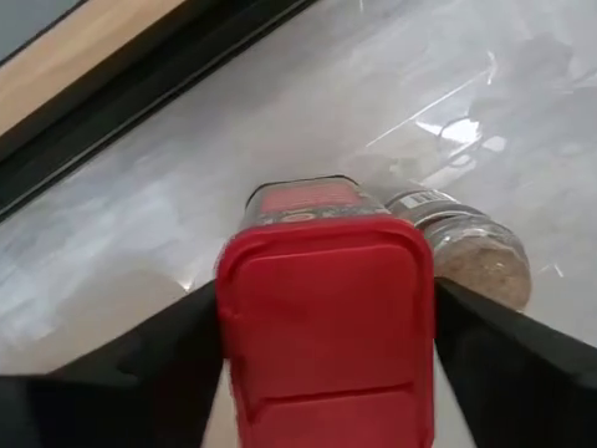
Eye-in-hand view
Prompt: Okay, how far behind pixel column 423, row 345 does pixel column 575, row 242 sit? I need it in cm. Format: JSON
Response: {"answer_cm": 8}

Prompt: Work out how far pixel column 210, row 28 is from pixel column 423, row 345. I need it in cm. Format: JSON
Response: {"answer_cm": 12}

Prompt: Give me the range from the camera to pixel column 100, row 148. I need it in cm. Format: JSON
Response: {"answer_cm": 15}

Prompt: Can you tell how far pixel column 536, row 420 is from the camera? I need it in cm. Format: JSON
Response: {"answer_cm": 7}

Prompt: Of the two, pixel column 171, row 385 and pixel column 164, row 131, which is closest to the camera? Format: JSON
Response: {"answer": "pixel column 171, row 385"}

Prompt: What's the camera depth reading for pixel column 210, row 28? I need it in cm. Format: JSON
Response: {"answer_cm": 13}

